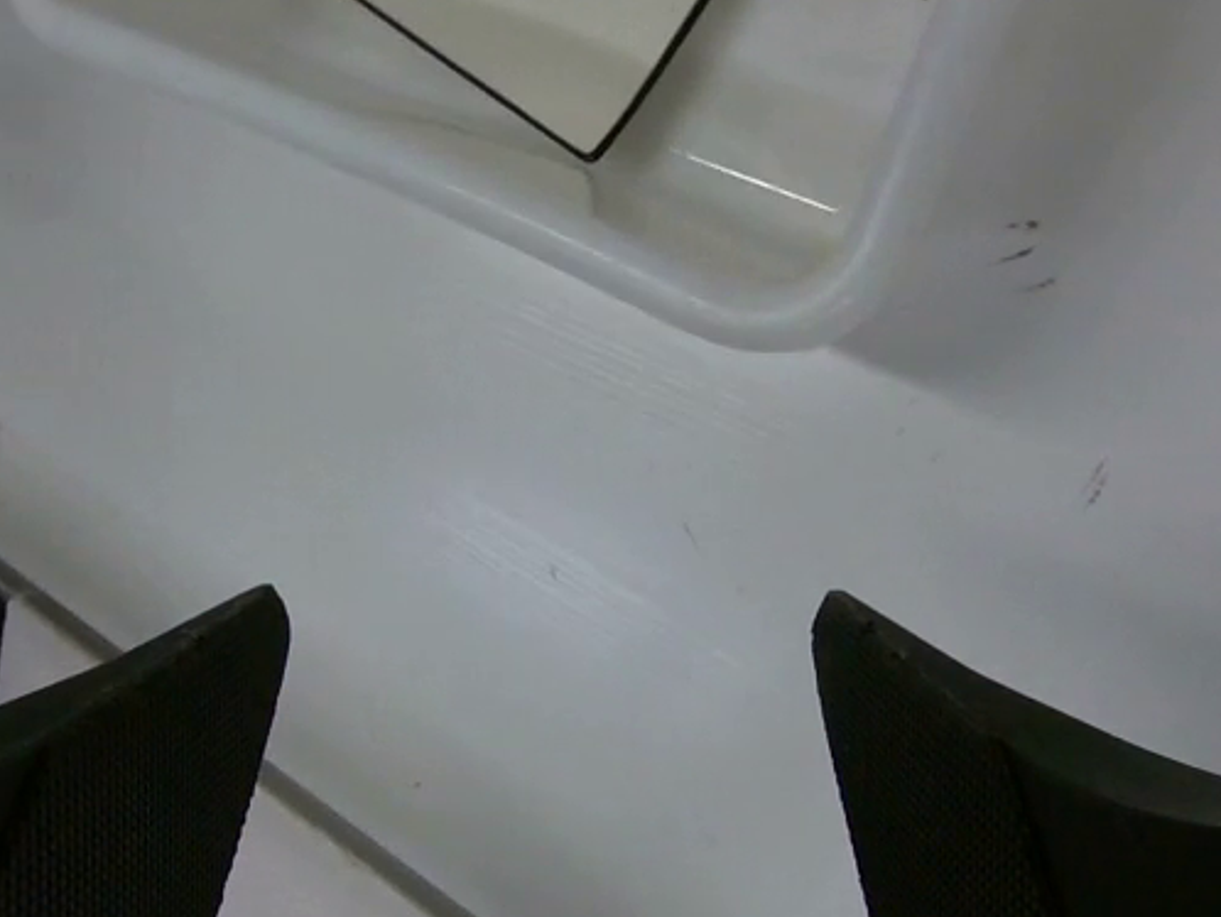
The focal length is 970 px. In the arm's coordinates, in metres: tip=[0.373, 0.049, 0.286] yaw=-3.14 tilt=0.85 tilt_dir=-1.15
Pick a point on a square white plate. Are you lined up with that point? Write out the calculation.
Square white plate: at (567, 15)
Spot straight below the gripper: (852, 468)
Error right in the picture ≈ -0.121 m
Error up in the picture ≈ 0.186 m
Picture right, in the arm's axes = (cos(yaw), sin(yaw)) = (cos(-3.14), sin(-3.14)) = (-1.000, -0.002)
Picture up, in the arm's axes = (-sin(yaw), cos(yaw)) = (0.002, -1.000)
Move = error right × picture right + error up × picture up = -0.121 × (-1.000, -0.002) + 0.186 × (0.002, -1.000) = (0.121, -0.186) m
Goal = tip + move = (0.373, 0.049) + (0.121, -0.186) = (0.494, -0.137) m
Distance to move = √(0.121² + (-0.186)²) = 0.222 m
Lined up (within 0.02 m)? 0.222 ≥ 0.02, so no
